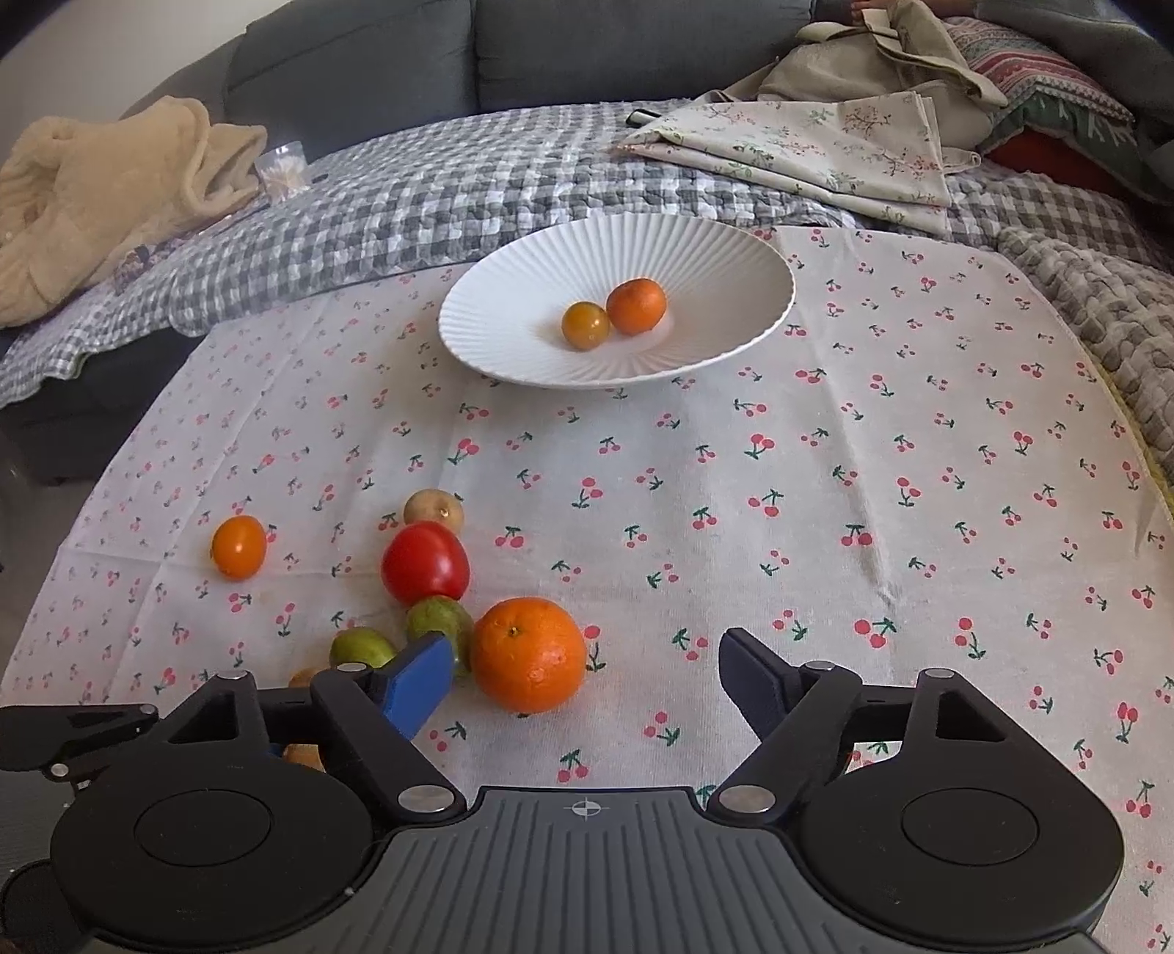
the orange - width: 41 millimeters
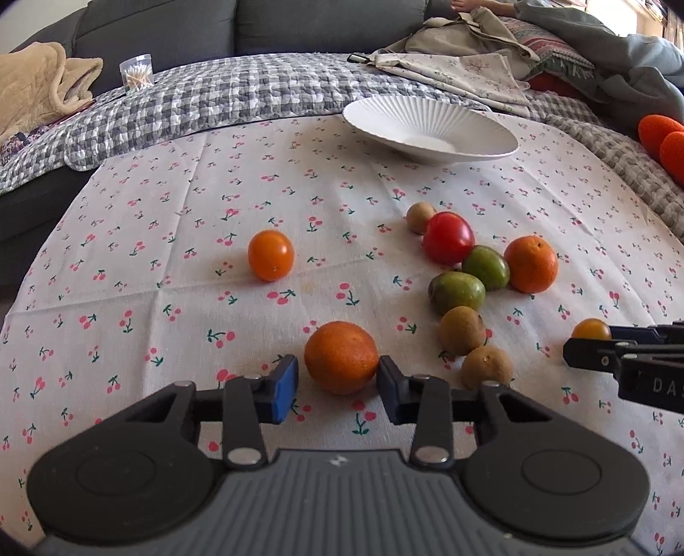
the orange cherry tomato - width: 31 millimeters
